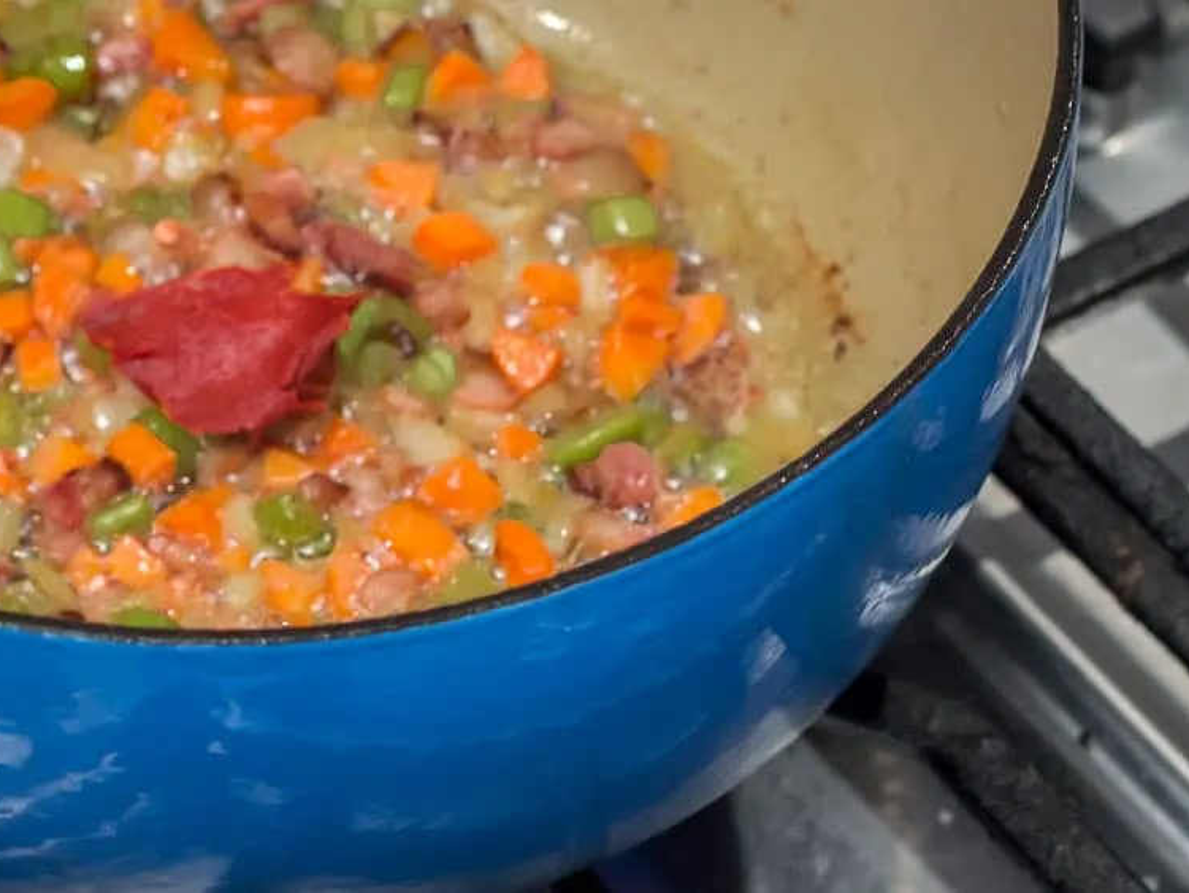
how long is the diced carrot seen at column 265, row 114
1.7 centimeters.
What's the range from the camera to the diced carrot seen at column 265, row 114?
50.0 centimeters.
